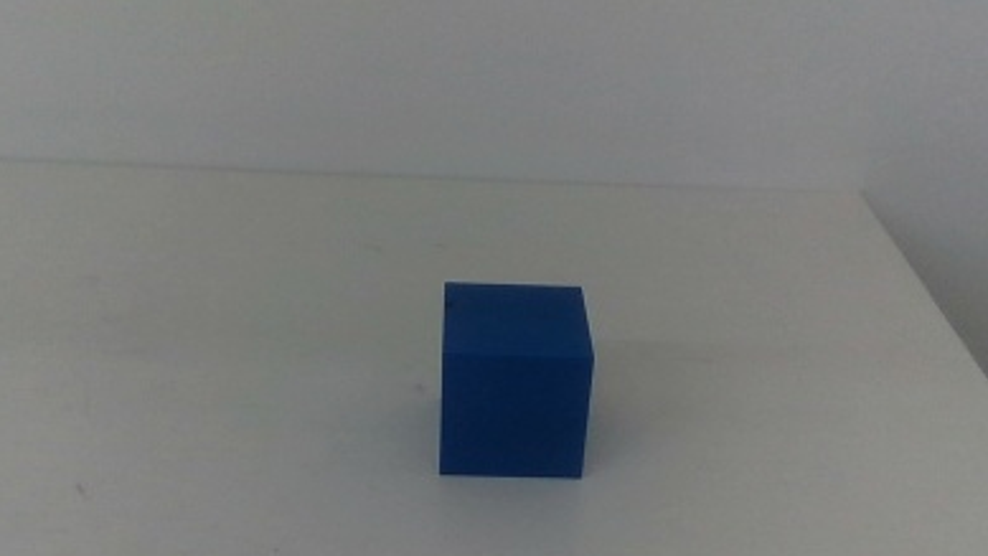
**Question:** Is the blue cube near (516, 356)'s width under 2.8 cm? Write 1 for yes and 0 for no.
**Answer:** 0

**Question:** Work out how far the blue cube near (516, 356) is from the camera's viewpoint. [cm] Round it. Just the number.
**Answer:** 37

